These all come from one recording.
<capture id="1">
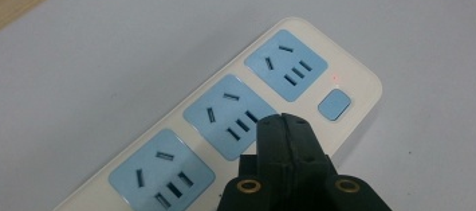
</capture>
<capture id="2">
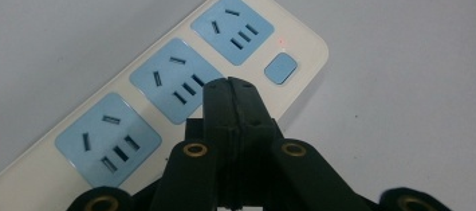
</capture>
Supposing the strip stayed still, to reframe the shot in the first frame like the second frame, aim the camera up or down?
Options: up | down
down
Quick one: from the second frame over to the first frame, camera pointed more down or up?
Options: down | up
up
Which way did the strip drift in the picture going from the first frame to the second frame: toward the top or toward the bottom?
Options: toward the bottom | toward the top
toward the top
